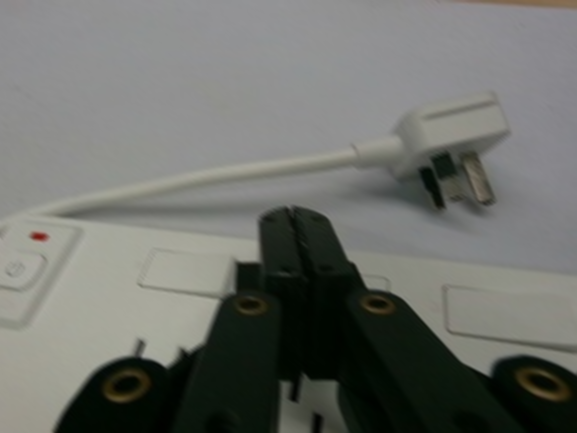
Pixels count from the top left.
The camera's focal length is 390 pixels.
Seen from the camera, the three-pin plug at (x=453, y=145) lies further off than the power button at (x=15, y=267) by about 0.02m.
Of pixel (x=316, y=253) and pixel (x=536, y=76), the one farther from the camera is pixel (x=536, y=76).
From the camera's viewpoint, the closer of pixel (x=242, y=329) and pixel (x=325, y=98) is pixel (x=242, y=329).
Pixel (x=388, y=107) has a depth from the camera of 0.20m.
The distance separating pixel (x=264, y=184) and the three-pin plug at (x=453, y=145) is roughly 0.08m.
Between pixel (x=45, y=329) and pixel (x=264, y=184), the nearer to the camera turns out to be pixel (x=45, y=329).
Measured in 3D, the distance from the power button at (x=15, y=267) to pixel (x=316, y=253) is 0.10m.
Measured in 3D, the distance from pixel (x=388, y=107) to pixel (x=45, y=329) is 0.18m.
